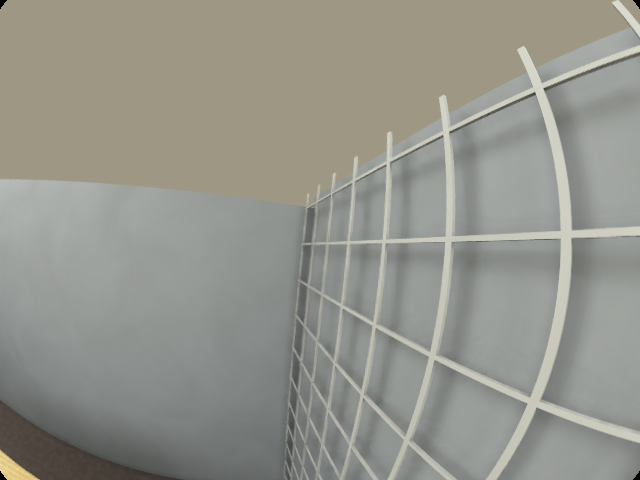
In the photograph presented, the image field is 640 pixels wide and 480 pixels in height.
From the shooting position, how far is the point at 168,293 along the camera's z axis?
0.76 meters

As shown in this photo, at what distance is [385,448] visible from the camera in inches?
12.27

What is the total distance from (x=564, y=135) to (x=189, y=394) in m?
1.27

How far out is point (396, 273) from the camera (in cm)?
40.0

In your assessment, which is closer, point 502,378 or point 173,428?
point 502,378

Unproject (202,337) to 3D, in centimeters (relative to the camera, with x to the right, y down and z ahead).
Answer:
(-45.9, 38.1, 79.8)

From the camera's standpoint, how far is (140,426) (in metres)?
0.65

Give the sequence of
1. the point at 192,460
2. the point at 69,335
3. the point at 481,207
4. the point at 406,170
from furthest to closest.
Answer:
1. the point at 192,460
2. the point at 69,335
3. the point at 406,170
4. the point at 481,207

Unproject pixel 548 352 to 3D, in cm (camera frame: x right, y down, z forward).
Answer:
(18.1, 8.9, 11.0)

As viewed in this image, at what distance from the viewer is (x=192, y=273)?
798 millimetres

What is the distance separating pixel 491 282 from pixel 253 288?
2.631 ft

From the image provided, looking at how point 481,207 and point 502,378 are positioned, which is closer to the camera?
point 502,378

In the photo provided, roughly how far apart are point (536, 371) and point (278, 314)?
862 mm

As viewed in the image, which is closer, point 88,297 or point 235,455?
point 88,297

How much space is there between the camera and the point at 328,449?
20.53 inches

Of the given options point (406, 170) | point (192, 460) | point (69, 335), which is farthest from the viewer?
point (192, 460)

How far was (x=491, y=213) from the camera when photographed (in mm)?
227

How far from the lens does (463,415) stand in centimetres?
20.1

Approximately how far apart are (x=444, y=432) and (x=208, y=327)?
0.85 meters

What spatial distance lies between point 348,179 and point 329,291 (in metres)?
0.33

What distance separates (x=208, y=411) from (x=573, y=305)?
119.8 centimetres

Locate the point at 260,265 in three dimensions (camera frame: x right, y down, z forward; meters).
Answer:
(-0.226, 0.097, 0.880)

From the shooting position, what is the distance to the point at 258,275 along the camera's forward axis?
877 mm
